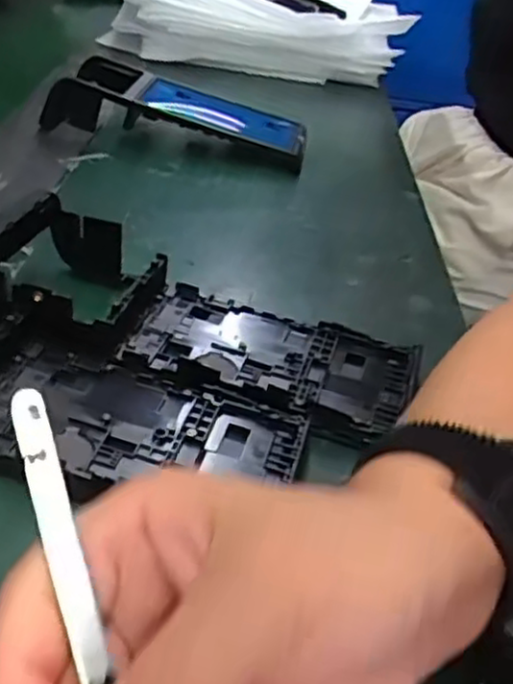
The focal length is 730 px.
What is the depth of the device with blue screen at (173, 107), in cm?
60.3
